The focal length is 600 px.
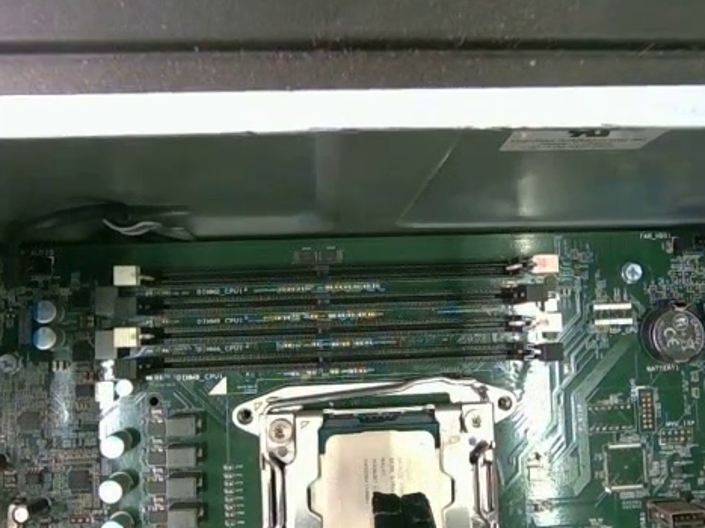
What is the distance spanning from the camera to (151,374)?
0.21m

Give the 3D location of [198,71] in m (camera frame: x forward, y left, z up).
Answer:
(0.071, 0.018, 0.023)

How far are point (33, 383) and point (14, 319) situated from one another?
0.079 feet

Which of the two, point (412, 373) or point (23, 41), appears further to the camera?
point (412, 373)

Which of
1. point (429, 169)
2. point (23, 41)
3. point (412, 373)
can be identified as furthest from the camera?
point (412, 373)

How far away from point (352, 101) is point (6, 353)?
192mm

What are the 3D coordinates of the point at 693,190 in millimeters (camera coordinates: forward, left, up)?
(169, -98, 21)

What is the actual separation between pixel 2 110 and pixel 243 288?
0.15m

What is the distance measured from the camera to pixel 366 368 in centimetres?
21.5

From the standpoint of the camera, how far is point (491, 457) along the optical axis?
0.686ft

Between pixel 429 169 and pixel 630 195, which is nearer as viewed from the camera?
pixel 429 169

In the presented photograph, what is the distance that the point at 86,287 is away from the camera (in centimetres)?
21.5

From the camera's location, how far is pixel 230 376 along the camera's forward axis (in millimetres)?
213

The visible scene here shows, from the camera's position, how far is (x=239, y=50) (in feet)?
0.24

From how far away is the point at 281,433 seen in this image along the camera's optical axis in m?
0.21

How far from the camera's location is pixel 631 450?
21.8 cm

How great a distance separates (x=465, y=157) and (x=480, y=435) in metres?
0.12

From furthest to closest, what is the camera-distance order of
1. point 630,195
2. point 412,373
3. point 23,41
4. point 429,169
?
1. point 412,373
2. point 630,195
3. point 429,169
4. point 23,41

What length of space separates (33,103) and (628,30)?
72mm

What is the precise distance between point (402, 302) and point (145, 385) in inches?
3.79

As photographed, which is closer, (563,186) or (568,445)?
(563,186)

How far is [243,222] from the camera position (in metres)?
0.20

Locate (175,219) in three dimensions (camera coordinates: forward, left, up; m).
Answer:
(0.203, 0.059, 0.015)
